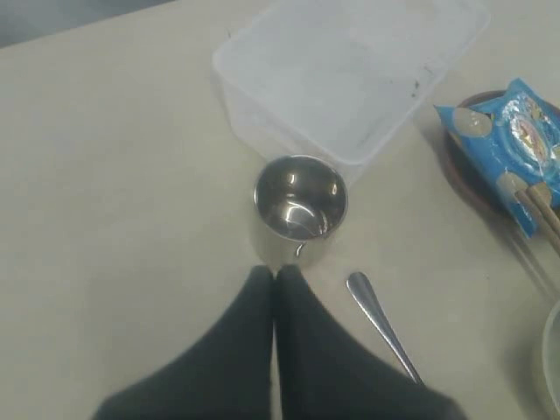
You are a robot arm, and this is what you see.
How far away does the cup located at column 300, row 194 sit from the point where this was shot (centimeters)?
33.1 cm from the camera.

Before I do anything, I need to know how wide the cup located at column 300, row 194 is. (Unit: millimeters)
About 61 mm, judging by the image.

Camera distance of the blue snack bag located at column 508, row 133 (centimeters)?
Estimated at 36.9 cm.

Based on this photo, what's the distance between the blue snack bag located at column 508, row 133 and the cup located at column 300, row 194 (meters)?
Around 0.190 m.

